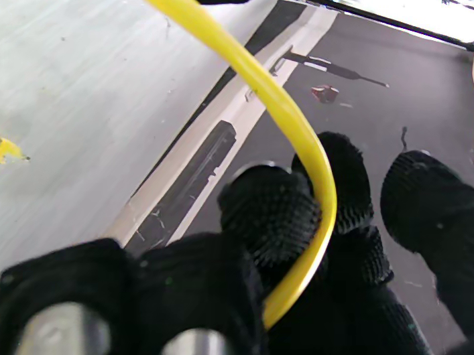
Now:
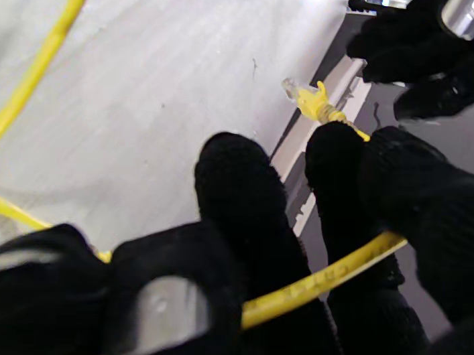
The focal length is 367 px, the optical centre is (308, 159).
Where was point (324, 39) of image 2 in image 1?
[251, 19]
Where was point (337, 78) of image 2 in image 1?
[264, 58]
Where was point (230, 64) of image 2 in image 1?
[140, 17]
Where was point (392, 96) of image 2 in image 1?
[313, 78]
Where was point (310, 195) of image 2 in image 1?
[223, 159]
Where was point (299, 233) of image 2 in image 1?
[209, 191]
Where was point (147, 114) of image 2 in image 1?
[47, 43]
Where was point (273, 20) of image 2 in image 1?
out of view
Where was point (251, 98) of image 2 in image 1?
[164, 56]
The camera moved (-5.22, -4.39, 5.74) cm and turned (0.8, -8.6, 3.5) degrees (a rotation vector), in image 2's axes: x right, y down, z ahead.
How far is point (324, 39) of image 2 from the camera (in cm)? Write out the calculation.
In image 1: (251, 19)
Lens distortion: small
With the camera's turn undone = (251, 19) rotated by (-0.8, 8.6, -3.5) degrees = (299, 29)
Shift in x = 299 - 324 = -25 px
Pixels from centre = 299 - 308 = -9 px
Depth = (focal length * move right - pixels from centre * move ahead) / shift = (367 * (-5.22) - (-9) * 5.74) / (-25) = (-1915.74 - (-51.66)) / (-25) = -1864.08 / (-25) = 74.6 cm
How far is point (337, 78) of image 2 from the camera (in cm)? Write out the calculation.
In image 1: (264, 58)
Lens distortion: small
With the camera's turn undone = (264, 58) rotated by (-0.8, 8.6, -3.5) degrees = (313, 65)
Shift in x = 313 - 337 = -24 px
Pixels from centre = 313 - 308 = 5 px
Depth = (focal length * move right - pixels from centre * move ahead) / shift = (367 * (-5.22) - 5 * 5.74) / (-24) = (-1915.74 - 28.7) / (-24) = -1944.44 / (-24) = 81.0 cm
